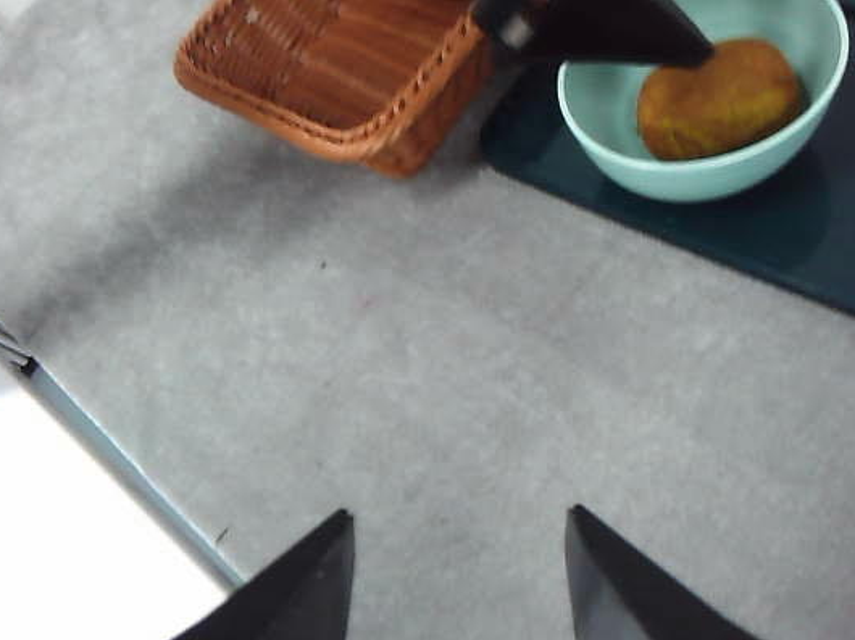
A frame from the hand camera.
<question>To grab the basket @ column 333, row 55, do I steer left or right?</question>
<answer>left</answer>
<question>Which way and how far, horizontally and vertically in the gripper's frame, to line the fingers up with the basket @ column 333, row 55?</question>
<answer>left by 8.1 centimetres, up by 8.4 centimetres</answer>
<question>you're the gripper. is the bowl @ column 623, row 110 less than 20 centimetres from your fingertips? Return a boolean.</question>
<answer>false</answer>
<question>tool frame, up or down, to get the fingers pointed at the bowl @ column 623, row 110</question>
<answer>up</answer>
